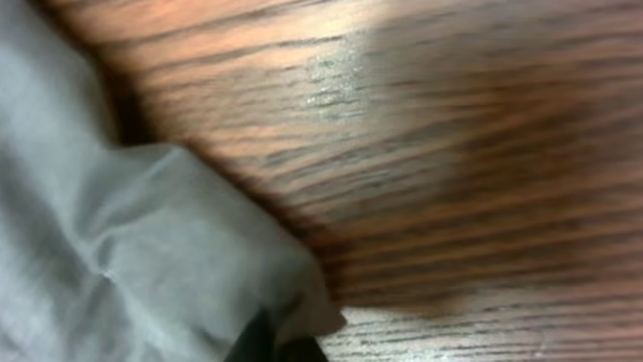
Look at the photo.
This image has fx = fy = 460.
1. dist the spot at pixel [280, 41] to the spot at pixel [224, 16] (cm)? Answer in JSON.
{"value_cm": 1.3}
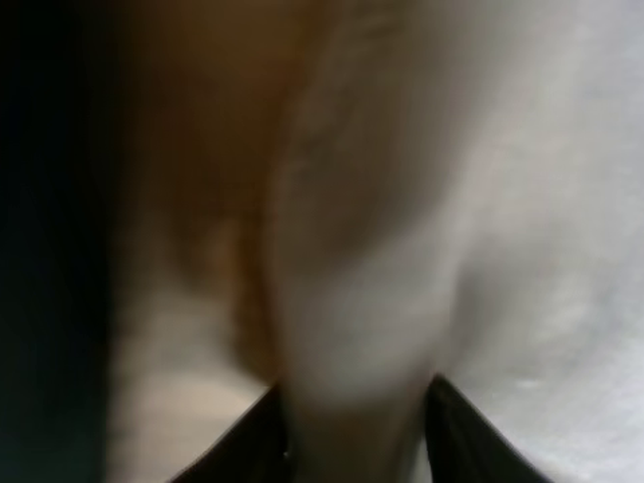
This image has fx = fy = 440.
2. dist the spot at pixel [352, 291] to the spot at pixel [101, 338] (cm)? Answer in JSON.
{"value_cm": 5.6}
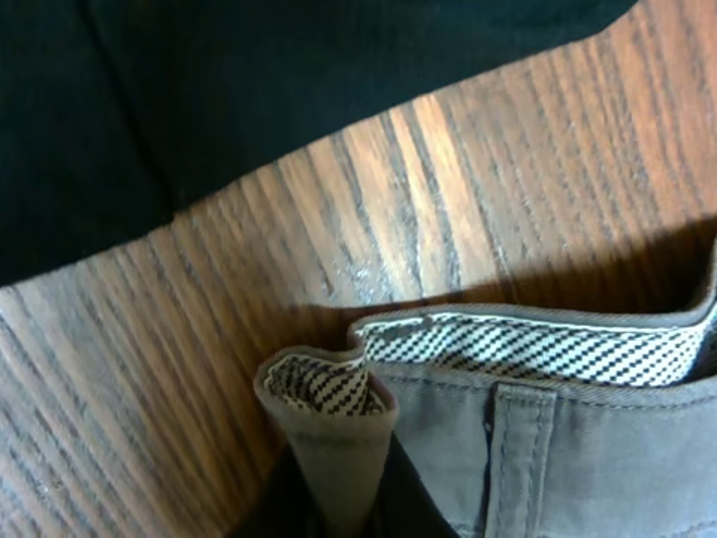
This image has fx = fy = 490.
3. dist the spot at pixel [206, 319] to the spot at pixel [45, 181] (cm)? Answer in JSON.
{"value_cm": 3.4}
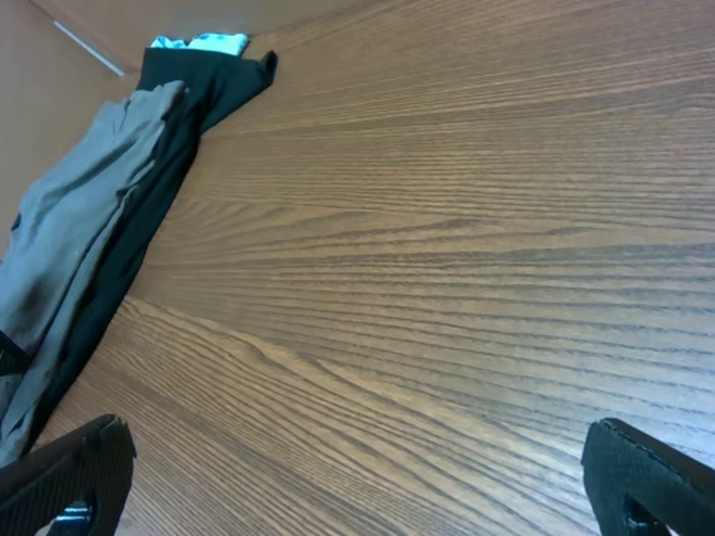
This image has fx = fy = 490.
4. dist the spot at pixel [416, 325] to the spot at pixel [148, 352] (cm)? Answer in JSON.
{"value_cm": 28.2}
